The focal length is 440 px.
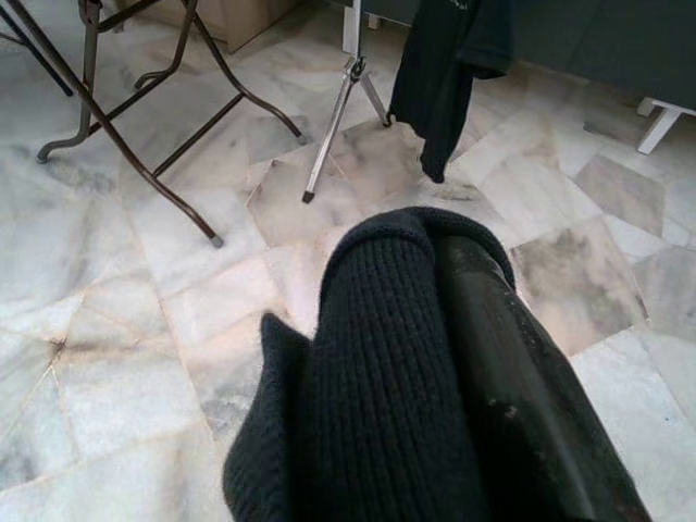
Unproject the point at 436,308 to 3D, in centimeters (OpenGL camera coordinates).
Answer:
(1.3, -0.8, -6.7)

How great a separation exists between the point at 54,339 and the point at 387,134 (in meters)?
1.10

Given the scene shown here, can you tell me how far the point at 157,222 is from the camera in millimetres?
1175

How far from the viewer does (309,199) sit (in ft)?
4.09

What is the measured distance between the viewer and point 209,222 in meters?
1.19

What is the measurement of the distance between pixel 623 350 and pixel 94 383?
1196mm

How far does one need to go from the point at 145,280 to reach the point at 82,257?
18.1 cm

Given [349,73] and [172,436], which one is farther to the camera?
[349,73]

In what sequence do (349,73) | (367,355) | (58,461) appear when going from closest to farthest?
1. (367,355)
2. (58,461)
3. (349,73)

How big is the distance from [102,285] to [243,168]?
1.662 feet

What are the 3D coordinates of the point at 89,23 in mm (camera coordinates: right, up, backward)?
(-516, 467, -877)

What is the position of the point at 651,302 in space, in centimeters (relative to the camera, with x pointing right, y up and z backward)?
(78.5, -11.7, -114.0)

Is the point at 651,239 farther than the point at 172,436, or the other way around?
the point at 651,239

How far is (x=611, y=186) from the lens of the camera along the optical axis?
1402 millimetres

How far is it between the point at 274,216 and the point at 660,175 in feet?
4.15

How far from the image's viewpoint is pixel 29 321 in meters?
0.99

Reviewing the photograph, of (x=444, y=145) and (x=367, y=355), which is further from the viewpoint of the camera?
(x=444, y=145)

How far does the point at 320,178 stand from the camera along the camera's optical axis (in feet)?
4.31

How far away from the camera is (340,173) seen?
1339 mm

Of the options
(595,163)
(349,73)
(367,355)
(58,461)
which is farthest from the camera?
(595,163)

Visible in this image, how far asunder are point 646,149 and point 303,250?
4.057ft

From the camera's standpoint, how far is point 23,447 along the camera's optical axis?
84.4 cm

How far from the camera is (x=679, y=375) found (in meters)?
1.02
